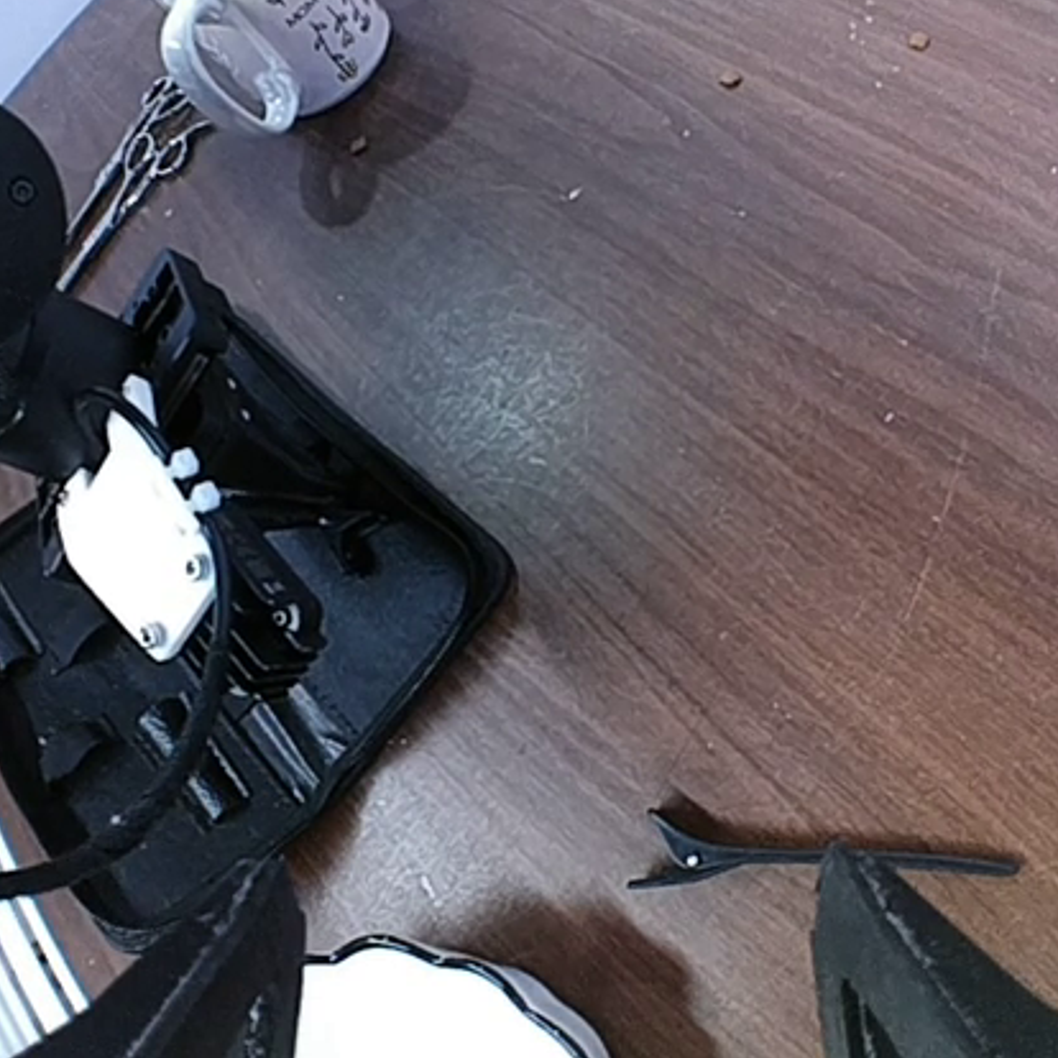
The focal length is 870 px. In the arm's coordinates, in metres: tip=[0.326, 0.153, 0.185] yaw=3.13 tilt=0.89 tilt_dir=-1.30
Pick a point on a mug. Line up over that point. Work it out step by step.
Mug: pixel (277, 29)
Going straight down, the gripper lands at: (742, 843)
Gap right in the image ~ -0.169 m
Gap up in the image ~ 0.348 m
Image right, in the arm's axes = (cos(yaw), sin(yaw)) = (cos(3.13), sin(3.13)) = (-1.000, 0.012)
Image up, in the arm's axes = (-sin(yaw), cos(yaw)) = (-0.012, -1.000)
Move = gap right * image right + gap up * image up = -0.169 * (-1.000, 0.012) + 0.348 * (-0.012, -1.000) = (0.165, -0.350) m
New position = tip + move = (0.326, 0.153) + (0.165, -0.350) = (0.491, -0.197) m
Distance to move = sqrt(0.165**2 + (-0.350)**2) = 0.387 m
Lined up before moving (within 0.02 m)? 0.387 >= 0.02, so no
